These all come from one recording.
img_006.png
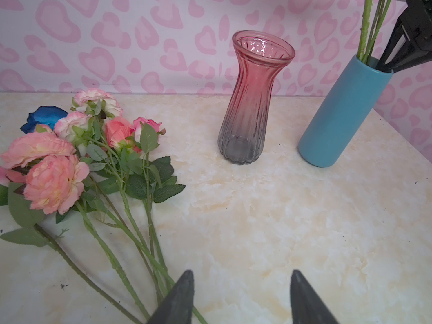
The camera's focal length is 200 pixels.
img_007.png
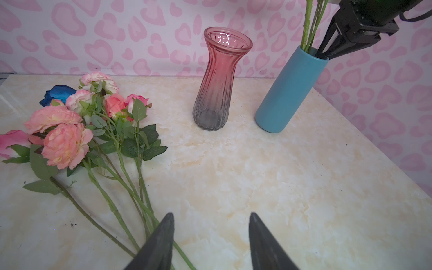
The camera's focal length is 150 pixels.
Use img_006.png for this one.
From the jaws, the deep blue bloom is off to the left as seen in the photo.
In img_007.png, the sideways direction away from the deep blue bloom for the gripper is right.
